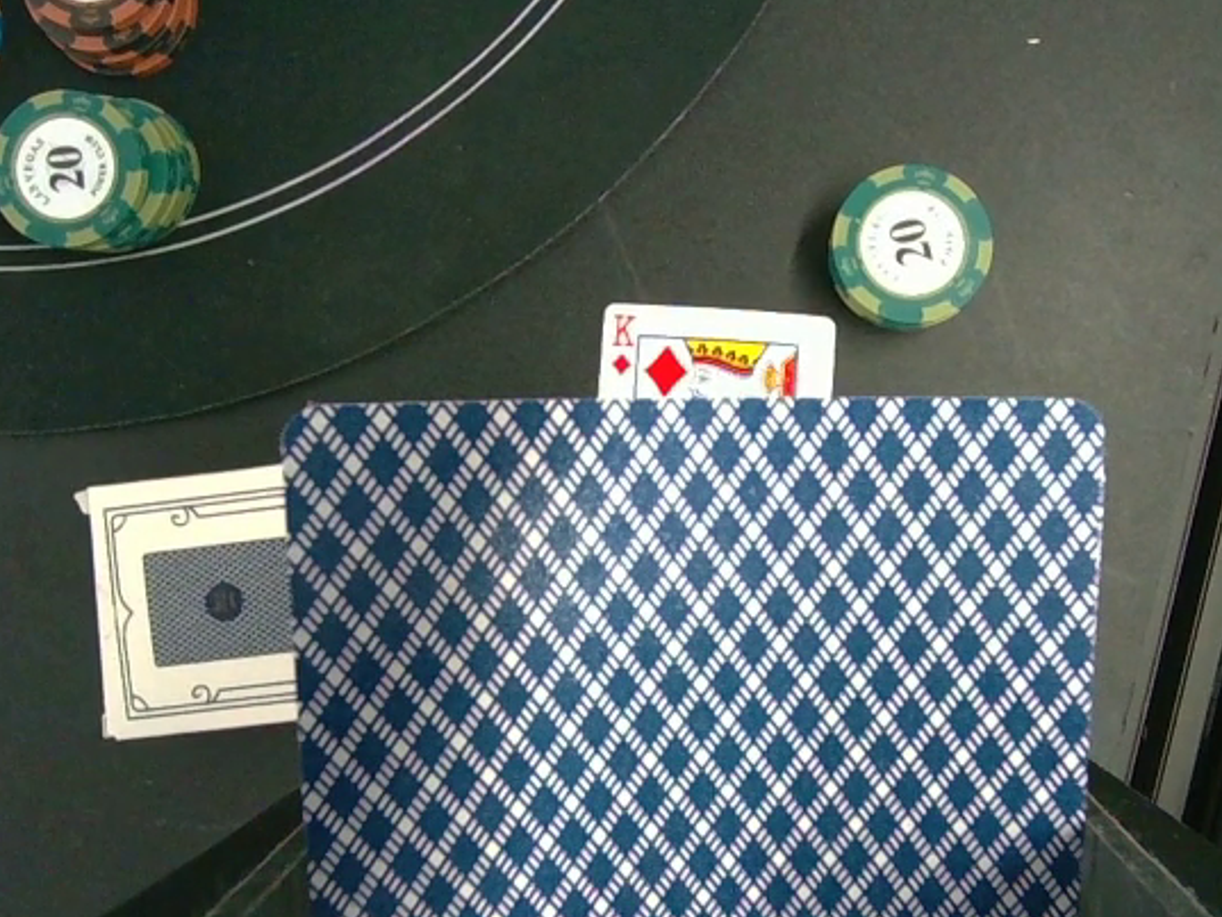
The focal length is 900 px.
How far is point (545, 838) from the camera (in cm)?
6.9
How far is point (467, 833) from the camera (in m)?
0.068
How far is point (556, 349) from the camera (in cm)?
23.9
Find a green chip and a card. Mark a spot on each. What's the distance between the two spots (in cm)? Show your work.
Green chip: at (913, 242), depth: about 22.1 cm
Card: at (665, 353), depth: about 23.8 cm
Gap in the image plane: about 6.7 cm
Depth gap = 23.8 - 22.1 = 1.7 cm
Distance = sqrt(gap in the image plane^2 + depth gap^2) = sqrt(6.7^2 + 1.7^2) = 6.9 cm
